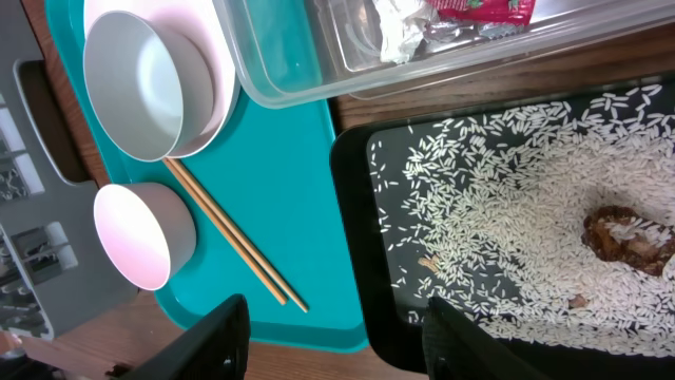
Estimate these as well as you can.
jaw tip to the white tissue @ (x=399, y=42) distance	17 centimetres
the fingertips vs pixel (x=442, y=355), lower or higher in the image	Higher
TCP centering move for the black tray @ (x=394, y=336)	5 centimetres right; 16 centimetres down
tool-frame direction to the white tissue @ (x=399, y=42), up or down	Up
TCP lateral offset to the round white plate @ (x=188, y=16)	13 centimetres left
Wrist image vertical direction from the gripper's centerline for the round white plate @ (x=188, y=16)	Up
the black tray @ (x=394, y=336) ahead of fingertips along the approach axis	14 centimetres
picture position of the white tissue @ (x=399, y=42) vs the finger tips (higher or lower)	Higher
